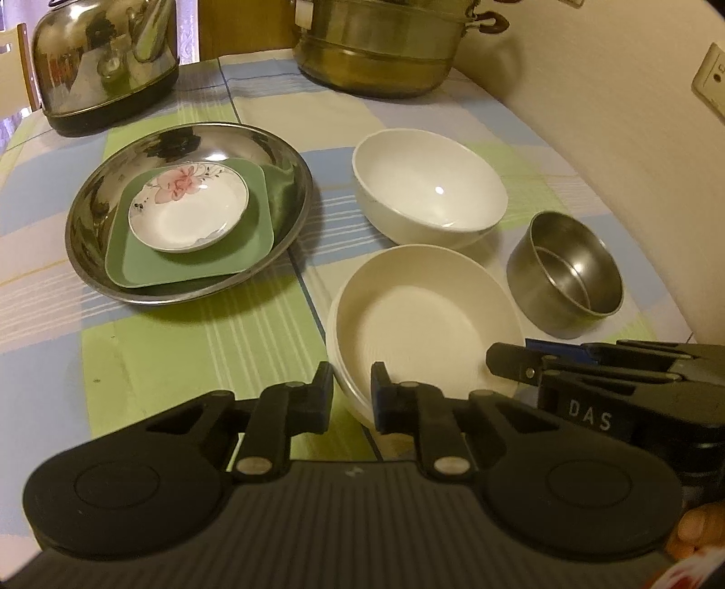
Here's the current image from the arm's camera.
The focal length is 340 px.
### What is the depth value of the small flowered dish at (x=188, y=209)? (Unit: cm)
Looks like 26.0 cm.

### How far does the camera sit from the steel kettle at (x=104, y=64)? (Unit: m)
0.253 m or so.

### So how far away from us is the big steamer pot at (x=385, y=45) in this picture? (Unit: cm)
Roughly 34.4 cm.

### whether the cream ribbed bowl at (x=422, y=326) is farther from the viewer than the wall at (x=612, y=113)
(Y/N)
N

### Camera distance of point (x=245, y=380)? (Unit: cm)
Close to 20.0 cm.

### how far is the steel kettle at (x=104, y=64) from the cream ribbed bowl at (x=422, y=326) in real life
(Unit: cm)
Around 45.1 cm.

